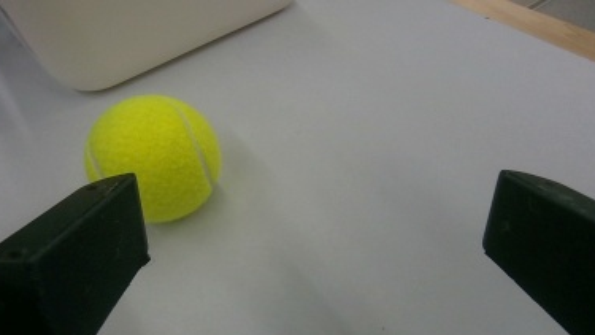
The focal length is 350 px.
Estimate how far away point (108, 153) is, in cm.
15.6
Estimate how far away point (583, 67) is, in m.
0.29
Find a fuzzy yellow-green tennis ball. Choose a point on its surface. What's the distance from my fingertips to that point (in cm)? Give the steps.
Where the fingertips would meet: pixel (317, 210), depth: about 11.2 cm
Fuzzy yellow-green tennis ball: pixel (153, 138), depth: about 15.7 cm
Ahead = object depth - fingertip depth = 15.7 - 11.2 = 4.5 cm
Right of the fingertips: about -7.1 cm
Down from the fingertips: about -3.0 cm
Distance = sqrt(ahead^2 + right^2 + down^2) = sqrt(4.5^2 + (-7.1)^2 + (-3.0)^2) = 8.9 cm
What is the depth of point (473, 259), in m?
0.18
